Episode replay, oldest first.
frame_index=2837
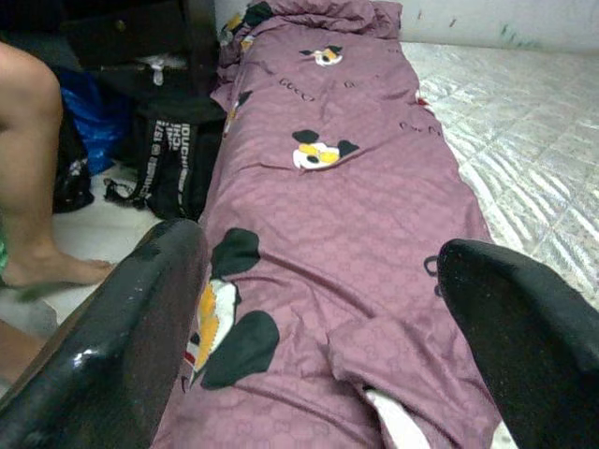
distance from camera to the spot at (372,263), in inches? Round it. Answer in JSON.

{"value_in": 21}

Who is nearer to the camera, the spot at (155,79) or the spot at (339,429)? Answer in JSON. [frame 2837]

{"value": "spot at (339,429)"}

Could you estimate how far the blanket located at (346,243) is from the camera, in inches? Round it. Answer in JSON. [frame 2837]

{"value_in": 22}

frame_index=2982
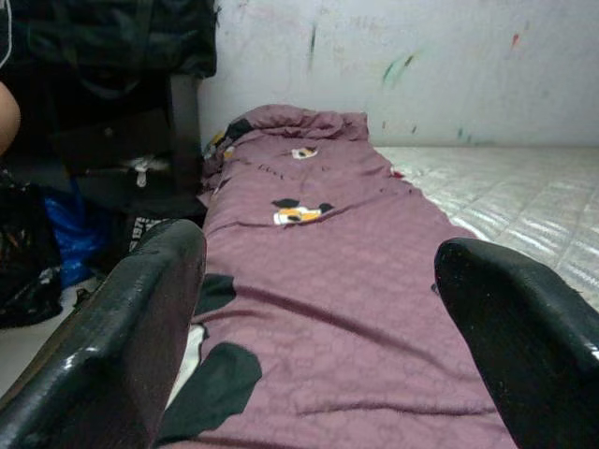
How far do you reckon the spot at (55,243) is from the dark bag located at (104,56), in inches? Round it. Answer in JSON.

{"value_in": 22}

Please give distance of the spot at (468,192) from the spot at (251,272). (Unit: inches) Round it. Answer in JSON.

{"value_in": 25}

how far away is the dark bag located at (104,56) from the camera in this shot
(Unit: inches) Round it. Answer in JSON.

{"value_in": 35}

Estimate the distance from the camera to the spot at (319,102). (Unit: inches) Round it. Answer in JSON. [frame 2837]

{"value_in": 34}

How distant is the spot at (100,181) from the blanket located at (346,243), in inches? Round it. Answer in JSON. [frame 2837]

{"value_in": 41}

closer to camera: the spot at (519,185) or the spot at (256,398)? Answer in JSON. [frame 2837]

{"value": "spot at (256,398)"}

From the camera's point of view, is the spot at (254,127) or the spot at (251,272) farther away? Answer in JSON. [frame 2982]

{"value": "spot at (254,127)"}

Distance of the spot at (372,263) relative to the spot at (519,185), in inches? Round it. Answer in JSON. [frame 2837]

{"value_in": 16}

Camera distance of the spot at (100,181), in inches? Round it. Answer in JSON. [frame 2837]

{"value_in": 50}

